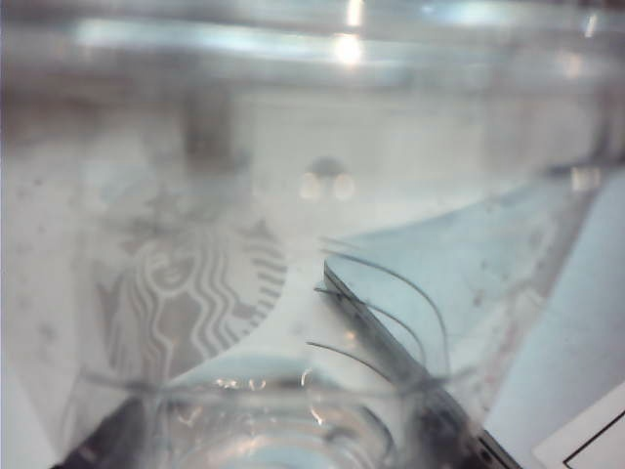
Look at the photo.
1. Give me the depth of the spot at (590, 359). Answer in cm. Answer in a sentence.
Relative to the camera, the spot at (590, 359) sits at a depth of 19.7 centimeters.
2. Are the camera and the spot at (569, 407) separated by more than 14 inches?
No
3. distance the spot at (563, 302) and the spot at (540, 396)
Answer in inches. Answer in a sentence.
The straight-line distance between the spot at (563, 302) and the spot at (540, 396) is 2.6 inches.
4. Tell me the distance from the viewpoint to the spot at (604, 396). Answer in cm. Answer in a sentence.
The range from the camera to the spot at (604, 396) is 18.0 centimeters.
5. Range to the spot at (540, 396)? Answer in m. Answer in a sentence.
Seen from the camera, the spot at (540, 396) lies at a depth of 0.179 meters.
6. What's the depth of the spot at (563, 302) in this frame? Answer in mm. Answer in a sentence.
In this image, the depth of the spot at (563, 302) is roughly 227 millimeters.
